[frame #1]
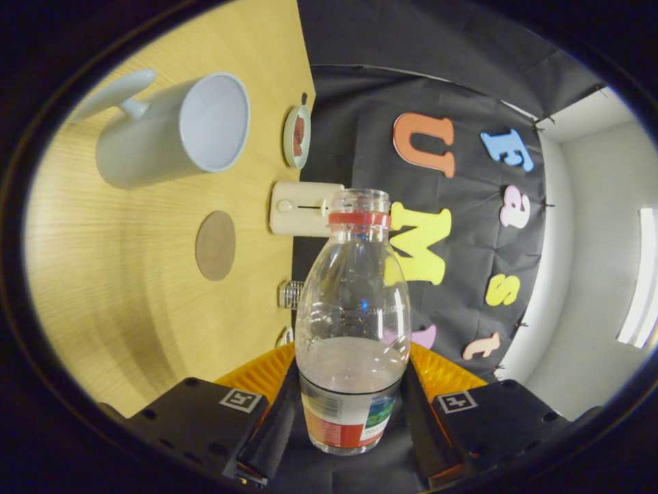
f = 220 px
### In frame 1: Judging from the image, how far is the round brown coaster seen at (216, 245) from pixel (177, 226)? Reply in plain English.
Estimated: 9 cm.

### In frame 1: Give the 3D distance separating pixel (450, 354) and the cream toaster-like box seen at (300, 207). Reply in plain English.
114 cm

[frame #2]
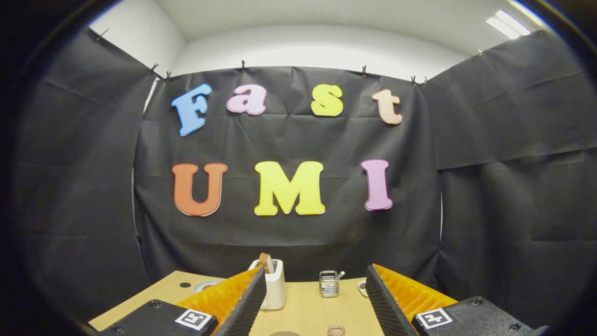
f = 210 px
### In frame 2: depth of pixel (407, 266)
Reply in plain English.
Looks like 91 cm.

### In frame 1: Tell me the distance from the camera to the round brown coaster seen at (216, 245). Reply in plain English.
29 cm, roughly.

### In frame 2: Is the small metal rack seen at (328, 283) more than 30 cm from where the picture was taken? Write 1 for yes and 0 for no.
1

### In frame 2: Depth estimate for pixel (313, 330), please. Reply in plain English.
Maybe 41 cm.

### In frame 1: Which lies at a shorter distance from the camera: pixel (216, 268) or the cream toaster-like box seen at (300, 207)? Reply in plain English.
Pixel (216, 268) sits closer.

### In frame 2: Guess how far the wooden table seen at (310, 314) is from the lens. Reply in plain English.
Its depth is about 51 cm.

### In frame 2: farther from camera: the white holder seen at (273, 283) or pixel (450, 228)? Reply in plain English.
Pixel (450, 228) is more distant.

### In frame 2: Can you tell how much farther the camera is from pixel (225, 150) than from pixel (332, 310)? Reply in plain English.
51 cm.

